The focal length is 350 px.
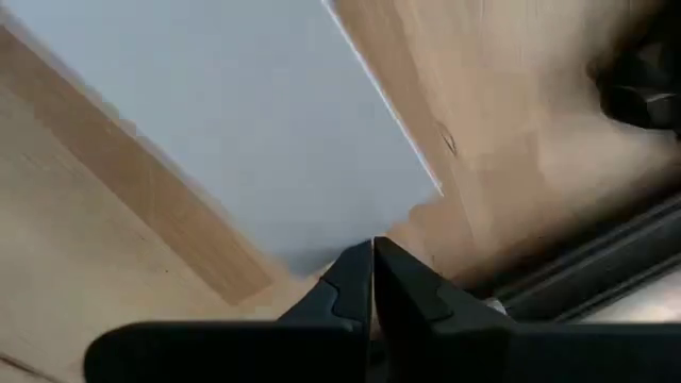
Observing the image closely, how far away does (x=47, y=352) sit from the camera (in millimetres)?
164

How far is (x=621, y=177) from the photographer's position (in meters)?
0.194

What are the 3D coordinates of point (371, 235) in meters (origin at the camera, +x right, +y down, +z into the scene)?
(0.009, 0.012, 0.099)

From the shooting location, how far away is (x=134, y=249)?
151mm

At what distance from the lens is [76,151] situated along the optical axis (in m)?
0.129

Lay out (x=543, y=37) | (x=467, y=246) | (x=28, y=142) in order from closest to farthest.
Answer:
(x=28, y=142)
(x=543, y=37)
(x=467, y=246)

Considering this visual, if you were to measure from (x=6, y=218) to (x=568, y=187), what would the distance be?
0.263 meters

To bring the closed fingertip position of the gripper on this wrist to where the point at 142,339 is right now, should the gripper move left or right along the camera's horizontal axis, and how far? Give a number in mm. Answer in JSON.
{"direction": "left", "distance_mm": 30}

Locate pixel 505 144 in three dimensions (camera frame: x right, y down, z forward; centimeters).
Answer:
(8.1, -2.4, 16.7)

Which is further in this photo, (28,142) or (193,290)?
(193,290)

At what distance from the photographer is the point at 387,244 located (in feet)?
0.318

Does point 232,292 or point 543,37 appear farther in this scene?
point 232,292

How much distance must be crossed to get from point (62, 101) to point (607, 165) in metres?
0.254

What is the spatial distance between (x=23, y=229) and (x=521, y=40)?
0.721 ft

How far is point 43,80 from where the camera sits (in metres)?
0.117

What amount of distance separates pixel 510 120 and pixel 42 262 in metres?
0.217

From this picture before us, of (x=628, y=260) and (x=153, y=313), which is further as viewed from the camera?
(x=628, y=260)

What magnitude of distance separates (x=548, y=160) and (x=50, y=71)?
216 mm

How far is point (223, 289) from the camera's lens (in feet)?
0.557

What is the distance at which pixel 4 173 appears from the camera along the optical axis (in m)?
0.127

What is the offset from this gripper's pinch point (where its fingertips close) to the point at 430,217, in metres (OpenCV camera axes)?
(0.035, -0.006, 0.068)

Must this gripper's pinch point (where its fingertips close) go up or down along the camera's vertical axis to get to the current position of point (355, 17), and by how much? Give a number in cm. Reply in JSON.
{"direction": "up", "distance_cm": 8.4}

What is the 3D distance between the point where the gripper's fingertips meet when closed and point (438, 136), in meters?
0.074

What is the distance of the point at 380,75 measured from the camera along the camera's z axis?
140mm

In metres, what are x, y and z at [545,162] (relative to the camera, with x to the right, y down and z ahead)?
(0.106, -0.016, 0.177)

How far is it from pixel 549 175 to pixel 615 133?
0.040 meters

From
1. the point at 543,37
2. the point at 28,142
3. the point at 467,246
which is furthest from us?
the point at 467,246
